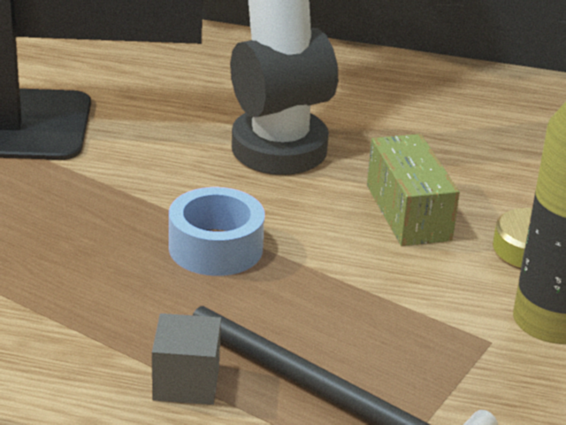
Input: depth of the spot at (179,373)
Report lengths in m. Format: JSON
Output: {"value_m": 1.25}
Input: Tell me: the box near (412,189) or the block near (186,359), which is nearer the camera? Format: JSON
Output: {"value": "block"}
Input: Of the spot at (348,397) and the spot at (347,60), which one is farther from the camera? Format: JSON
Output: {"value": "spot at (347,60)"}
